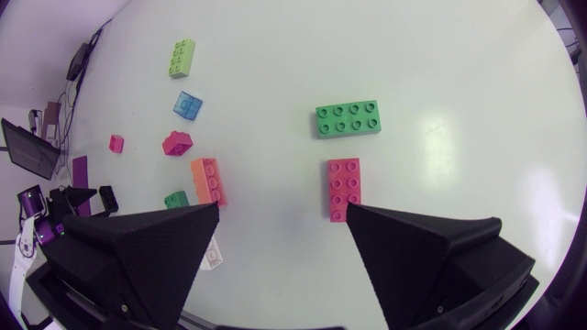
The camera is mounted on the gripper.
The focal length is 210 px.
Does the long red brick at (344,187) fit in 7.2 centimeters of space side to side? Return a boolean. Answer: true
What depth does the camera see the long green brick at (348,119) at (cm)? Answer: 19.7 centimeters
